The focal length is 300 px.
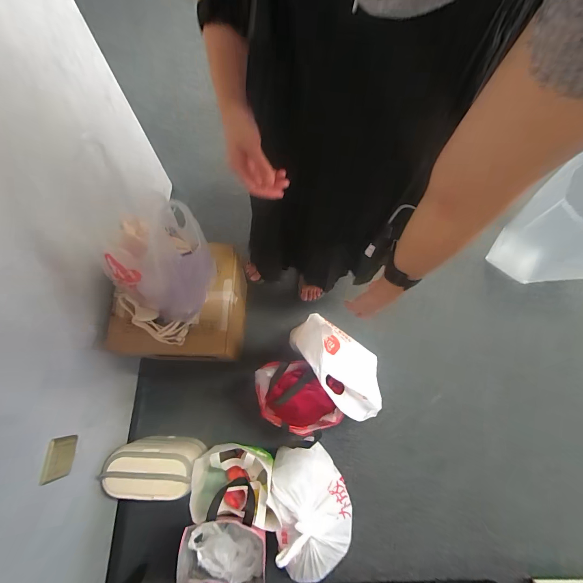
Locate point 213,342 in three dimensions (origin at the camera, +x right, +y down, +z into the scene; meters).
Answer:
(-0.203, 0.134, 0.776)

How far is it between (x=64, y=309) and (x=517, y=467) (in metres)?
1.507

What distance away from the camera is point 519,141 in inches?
9.43

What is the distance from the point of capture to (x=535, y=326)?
3.868 ft

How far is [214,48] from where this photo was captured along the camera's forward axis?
1.222 feet

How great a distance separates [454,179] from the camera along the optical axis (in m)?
0.301

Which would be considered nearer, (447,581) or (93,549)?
(93,549)

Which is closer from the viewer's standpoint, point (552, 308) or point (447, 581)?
point (447, 581)

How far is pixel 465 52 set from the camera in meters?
0.349

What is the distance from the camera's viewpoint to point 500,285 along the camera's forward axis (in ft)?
4.077

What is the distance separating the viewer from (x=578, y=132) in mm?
207

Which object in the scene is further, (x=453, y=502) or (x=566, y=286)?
(x=566, y=286)

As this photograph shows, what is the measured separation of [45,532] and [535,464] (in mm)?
1474

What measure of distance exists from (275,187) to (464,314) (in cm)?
110.6

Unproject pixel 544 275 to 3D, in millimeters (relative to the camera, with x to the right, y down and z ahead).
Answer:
(991, -61, 1165)

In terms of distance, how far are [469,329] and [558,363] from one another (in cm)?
31.3

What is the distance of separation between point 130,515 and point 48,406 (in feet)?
1.815

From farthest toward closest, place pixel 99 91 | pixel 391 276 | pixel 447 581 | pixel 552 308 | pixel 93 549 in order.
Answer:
1. pixel 552 308
2. pixel 447 581
3. pixel 93 549
4. pixel 99 91
5. pixel 391 276

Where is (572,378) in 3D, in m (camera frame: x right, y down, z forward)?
(1.028, 0.317, 1.089)

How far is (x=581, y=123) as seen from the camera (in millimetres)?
202

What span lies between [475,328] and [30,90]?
58.70 inches

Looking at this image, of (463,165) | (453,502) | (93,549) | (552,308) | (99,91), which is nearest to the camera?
(463,165)

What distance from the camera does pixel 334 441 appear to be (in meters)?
1.046
